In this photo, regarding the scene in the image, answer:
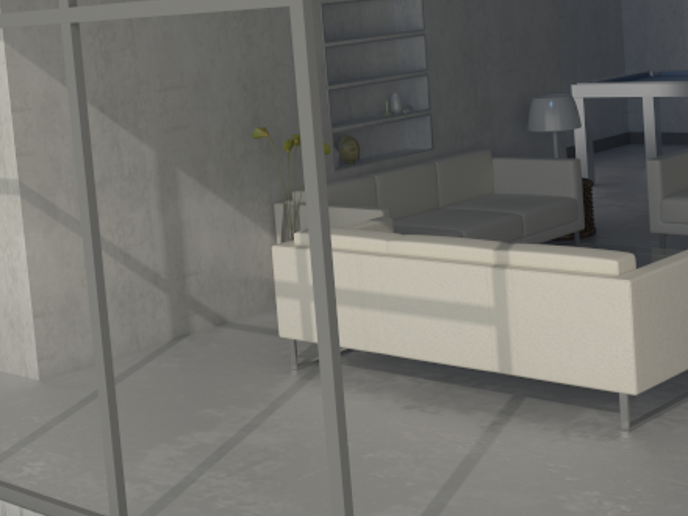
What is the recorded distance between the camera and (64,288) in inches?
267

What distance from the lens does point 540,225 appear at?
326 inches

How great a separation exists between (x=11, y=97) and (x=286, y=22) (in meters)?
1.91

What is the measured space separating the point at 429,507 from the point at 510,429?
84cm

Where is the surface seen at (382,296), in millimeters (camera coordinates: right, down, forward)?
(163, 163, 6070)

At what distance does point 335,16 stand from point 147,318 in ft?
7.73

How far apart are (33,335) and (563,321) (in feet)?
8.64

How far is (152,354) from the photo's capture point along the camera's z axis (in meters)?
7.03

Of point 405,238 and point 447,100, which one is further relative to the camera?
point 447,100

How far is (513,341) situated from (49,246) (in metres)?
2.38

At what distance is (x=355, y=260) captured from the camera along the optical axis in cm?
613

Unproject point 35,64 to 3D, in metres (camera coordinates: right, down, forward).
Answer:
(-1.48, -0.92, 6.53)

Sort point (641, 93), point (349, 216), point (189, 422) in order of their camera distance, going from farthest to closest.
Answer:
1. point (641, 93)
2. point (349, 216)
3. point (189, 422)

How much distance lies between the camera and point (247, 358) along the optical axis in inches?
268

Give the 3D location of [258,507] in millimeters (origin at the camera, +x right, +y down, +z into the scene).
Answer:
(-298, 858, 4877)

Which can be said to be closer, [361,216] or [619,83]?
[361,216]

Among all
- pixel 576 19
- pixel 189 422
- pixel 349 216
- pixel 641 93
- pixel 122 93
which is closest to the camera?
pixel 189 422

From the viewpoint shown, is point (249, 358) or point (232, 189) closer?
point (249, 358)

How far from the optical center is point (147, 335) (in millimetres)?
7190

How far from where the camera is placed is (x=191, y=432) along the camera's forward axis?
5742 millimetres

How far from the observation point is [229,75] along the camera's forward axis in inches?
294

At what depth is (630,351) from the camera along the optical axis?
529 cm

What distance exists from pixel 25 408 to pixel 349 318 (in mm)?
1511
